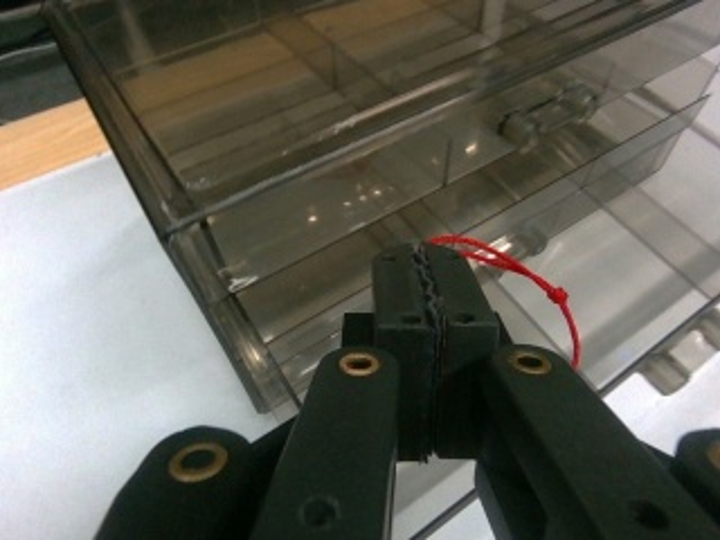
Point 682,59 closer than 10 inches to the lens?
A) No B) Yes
B)
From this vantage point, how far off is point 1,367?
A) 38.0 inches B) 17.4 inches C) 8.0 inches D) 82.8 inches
C)
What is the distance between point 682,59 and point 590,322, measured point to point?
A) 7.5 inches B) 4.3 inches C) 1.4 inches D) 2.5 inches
B)
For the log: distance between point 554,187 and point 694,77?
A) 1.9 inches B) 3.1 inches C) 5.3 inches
B)
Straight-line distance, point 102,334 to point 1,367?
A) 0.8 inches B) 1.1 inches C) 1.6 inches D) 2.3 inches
C)
